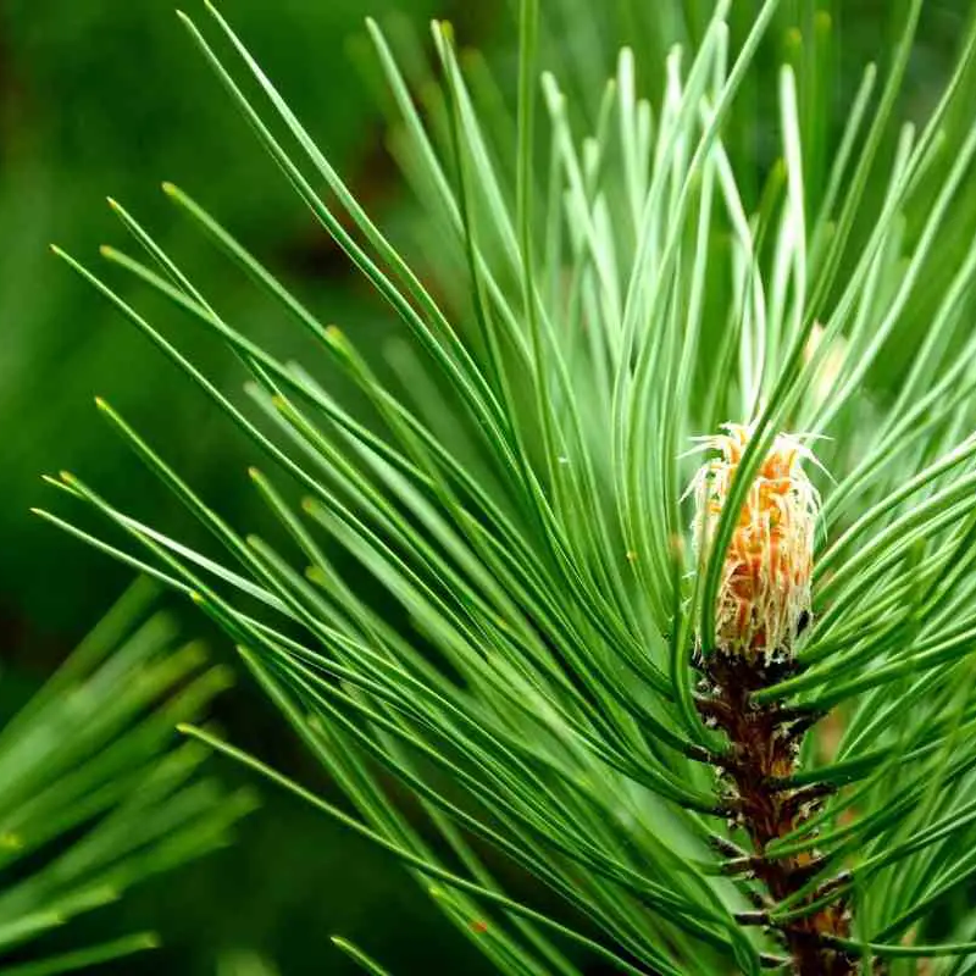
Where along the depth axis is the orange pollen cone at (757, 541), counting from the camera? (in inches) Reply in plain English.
Measured from the camera, the orange pollen cone at (757, 541) is 10.1 inches away.
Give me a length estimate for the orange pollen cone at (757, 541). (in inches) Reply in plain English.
In the real world, the longest dimension of the orange pollen cone at (757, 541) is about 1.1 inches.
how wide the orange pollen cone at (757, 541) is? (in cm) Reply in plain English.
Width-wise, the orange pollen cone at (757, 541) comes in at 1.4 centimetres.
